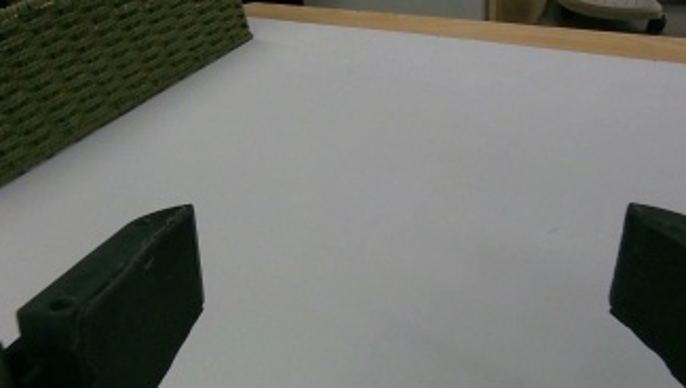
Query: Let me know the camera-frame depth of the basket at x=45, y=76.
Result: Its depth is about 400 mm.
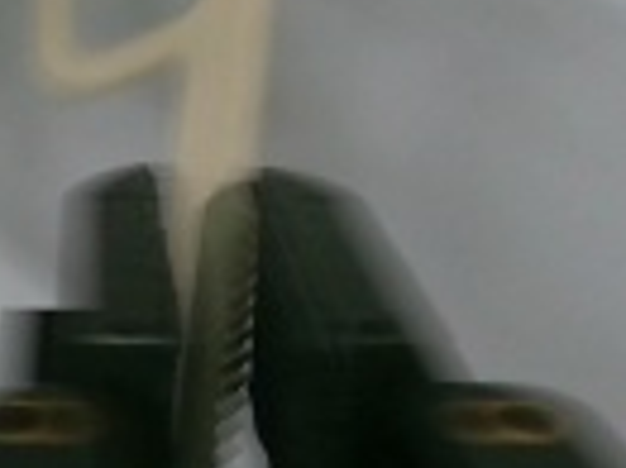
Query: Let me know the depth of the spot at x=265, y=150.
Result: Its depth is about 188 mm.
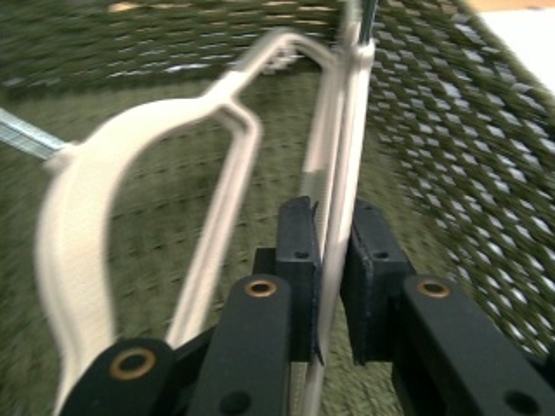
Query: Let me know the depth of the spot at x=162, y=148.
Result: Its depth is about 256 mm.
